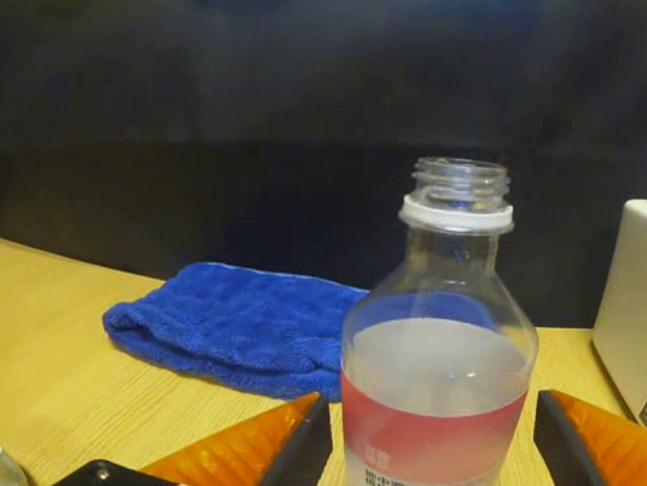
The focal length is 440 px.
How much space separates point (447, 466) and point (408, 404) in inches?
1.18

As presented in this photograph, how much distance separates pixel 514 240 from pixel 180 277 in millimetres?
341

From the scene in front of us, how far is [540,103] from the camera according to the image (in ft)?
1.089

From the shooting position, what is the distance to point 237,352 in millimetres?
300

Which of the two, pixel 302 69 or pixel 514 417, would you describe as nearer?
pixel 514 417

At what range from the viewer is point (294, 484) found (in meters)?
0.106

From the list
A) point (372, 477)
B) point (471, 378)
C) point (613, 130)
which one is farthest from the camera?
point (613, 130)

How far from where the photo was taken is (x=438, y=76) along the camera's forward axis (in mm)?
344

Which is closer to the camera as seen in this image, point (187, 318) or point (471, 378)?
point (471, 378)

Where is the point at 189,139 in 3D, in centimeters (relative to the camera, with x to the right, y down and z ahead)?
(-14.6, -11.8, 41.8)

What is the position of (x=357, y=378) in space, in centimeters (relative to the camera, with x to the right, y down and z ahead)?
(0.8, 4.1, 10.8)

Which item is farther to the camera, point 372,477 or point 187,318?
point 187,318

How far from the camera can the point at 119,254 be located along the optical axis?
1.650 ft

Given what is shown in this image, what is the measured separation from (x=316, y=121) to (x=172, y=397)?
0.296 m

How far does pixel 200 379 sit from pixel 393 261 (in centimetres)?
22.4

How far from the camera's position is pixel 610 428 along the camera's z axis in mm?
95

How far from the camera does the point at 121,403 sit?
0.267m

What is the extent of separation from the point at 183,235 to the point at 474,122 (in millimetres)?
337

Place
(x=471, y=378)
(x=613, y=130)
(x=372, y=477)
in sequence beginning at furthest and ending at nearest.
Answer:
(x=613, y=130) → (x=372, y=477) → (x=471, y=378)

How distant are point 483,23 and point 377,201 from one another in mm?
220

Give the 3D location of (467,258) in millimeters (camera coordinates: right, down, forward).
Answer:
(35, 5, 99)

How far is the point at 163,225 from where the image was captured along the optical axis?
46.5cm

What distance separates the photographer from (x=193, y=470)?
0.097 meters
